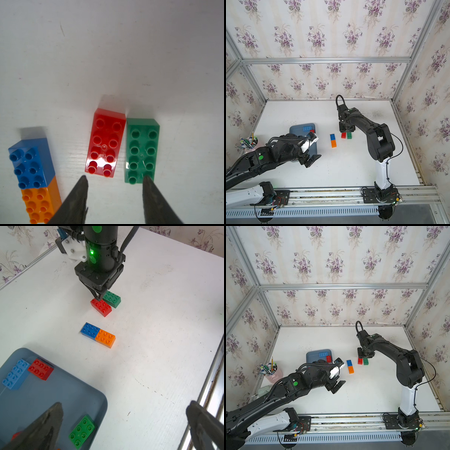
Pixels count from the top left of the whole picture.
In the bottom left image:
Q: How far in front of the end effector tip, along its axis, is the oblong light blue brick near 15,374? I need it in cm.
A: 17.7 centimeters
Q: Tell me the sideways offset of the oblong light blue brick near 15,374 relative to the end effector. I need it in cm.
A: 27.5 centimeters left
